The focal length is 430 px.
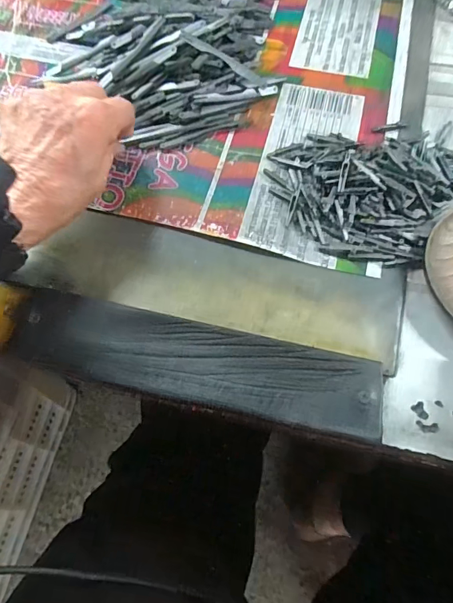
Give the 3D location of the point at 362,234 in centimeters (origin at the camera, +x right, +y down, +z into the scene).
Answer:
(9.5, -4.7, 30.6)

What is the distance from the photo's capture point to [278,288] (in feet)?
0.952

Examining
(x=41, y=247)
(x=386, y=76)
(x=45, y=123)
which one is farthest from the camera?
(x=386, y=76)

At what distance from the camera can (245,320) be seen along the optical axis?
0.917 ft

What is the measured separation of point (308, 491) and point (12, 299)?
67.1 cm

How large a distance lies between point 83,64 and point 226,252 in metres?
0.225

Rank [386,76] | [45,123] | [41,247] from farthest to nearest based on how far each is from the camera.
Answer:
[386,76] > [41,247] > [45,123]

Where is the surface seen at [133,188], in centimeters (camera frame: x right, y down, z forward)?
(-7.1, -8.6, 32.1)

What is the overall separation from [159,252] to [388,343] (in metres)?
0.163

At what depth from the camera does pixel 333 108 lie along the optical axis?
1.198 feet

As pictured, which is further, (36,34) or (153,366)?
(36,34)

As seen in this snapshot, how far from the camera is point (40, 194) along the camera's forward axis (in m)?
0.238

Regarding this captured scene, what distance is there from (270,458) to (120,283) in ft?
2.196

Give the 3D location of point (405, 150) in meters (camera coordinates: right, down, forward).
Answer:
(0.131, -0.112, 0.320)

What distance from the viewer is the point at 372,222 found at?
1.007ft

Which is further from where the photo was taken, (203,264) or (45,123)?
(203,264)

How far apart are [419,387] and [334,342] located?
2.20 inches

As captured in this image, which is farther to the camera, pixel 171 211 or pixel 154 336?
pixel 171 211

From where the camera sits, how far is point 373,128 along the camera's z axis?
1.164ft

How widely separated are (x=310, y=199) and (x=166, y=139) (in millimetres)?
126

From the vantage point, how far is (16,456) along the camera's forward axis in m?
0.695

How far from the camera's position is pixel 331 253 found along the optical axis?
302 millimetres

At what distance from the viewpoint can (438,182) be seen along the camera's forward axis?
0.317 m
